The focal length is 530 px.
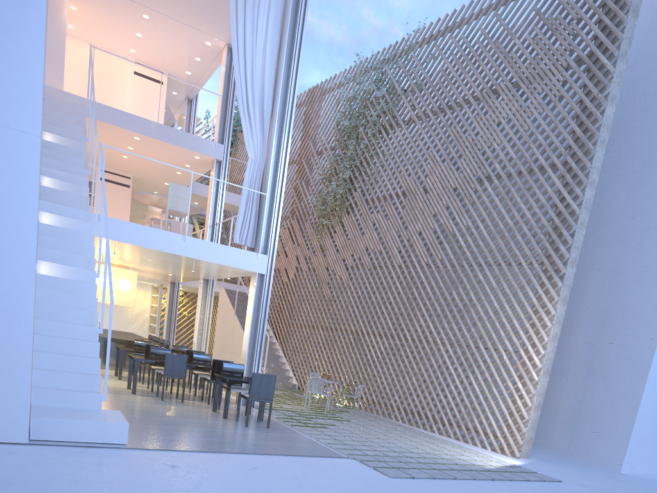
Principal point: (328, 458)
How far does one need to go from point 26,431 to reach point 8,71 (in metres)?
1.53

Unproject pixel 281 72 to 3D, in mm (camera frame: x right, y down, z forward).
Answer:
(-399, -3266, 4461)

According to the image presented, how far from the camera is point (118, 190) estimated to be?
741 cm

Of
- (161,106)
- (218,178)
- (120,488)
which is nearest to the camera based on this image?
(120,488)

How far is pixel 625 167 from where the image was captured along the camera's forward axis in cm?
492

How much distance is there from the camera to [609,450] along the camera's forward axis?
4.95m

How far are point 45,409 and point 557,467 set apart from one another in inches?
154

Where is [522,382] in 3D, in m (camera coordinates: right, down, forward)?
(1.72, -0.68, 4.67)

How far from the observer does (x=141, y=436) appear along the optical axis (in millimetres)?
3123

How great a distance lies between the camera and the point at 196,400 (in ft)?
16.1

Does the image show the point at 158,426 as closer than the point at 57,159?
Yes

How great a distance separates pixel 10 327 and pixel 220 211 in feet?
14.7

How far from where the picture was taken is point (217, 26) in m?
5.54

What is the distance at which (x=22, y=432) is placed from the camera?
2571mm

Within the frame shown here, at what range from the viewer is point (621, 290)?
16.1ft

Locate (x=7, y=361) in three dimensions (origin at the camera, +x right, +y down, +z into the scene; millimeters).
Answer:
(-1500, -454, 2466)

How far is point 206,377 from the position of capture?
193 inches

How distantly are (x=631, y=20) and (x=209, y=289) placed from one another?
4644 mm

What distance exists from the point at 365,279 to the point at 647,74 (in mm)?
3190

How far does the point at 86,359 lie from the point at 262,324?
203 centimetres

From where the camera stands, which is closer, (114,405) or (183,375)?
(114,405)

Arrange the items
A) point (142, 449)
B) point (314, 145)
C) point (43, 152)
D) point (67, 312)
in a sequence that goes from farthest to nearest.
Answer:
point (314, 145), point (43, 152), point (67, 312), point (142, 449)

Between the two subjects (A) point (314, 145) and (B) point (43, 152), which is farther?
(A) point (314, 145)
